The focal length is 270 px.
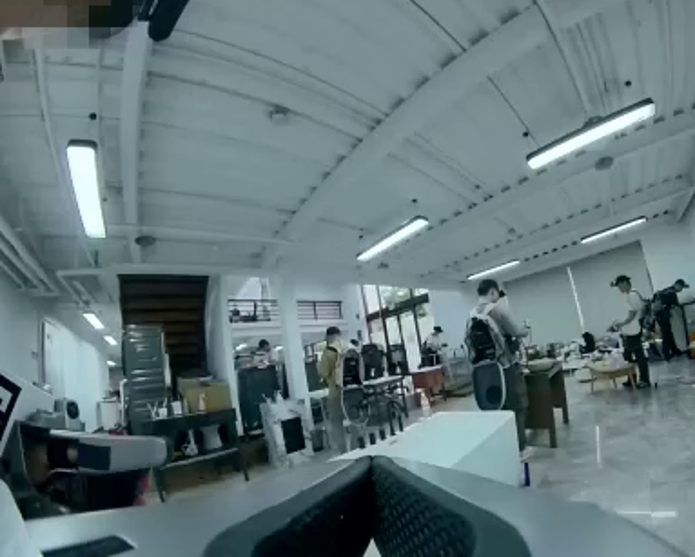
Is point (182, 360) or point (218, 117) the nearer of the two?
point (218, 117)

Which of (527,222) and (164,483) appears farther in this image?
(527,222)

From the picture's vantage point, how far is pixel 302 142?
2.222 meters

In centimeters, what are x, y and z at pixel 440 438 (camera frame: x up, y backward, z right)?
(-103.8, -152.9, 59.9)

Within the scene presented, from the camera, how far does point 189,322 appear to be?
4309 millimetres

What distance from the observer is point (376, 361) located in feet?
16.676

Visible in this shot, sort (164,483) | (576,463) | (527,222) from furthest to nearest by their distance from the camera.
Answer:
(527,222) > (164,483) > (576,463)

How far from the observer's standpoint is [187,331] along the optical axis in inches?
169.58

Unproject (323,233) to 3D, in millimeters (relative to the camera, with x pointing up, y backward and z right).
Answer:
(615, -3744, -320)

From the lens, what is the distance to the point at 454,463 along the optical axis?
1.092 m

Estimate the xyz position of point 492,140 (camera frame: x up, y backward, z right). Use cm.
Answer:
(135.1, -230.5, 132.2)

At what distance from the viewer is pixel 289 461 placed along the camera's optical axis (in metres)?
2.875

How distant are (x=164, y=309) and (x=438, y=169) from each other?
4.342 meters

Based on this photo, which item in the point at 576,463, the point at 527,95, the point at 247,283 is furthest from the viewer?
the point at 247,283

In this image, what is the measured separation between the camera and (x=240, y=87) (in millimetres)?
1644

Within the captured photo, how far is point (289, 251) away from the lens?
4.073m

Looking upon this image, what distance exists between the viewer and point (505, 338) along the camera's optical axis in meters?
2.096

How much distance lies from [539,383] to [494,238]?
3084 mm

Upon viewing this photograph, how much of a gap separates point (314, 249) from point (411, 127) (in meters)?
2.518

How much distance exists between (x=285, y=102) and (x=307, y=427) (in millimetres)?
3410

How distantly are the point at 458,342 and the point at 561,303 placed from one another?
2.247m

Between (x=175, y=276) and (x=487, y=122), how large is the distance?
172.95 inches

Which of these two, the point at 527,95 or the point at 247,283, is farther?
the point at 247,283
